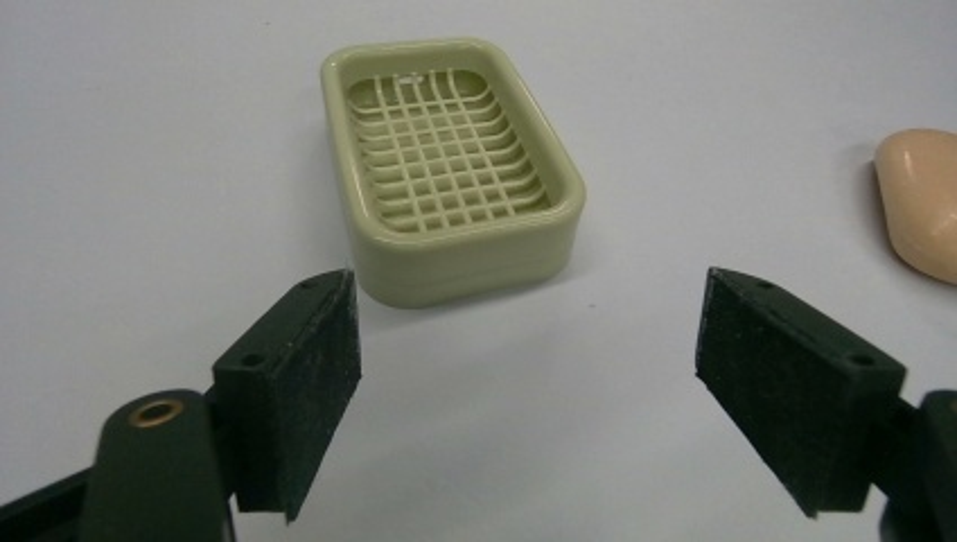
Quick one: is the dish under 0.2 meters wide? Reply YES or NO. YES
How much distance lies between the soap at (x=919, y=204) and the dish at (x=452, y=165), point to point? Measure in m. That's roughly 0.199 meters.
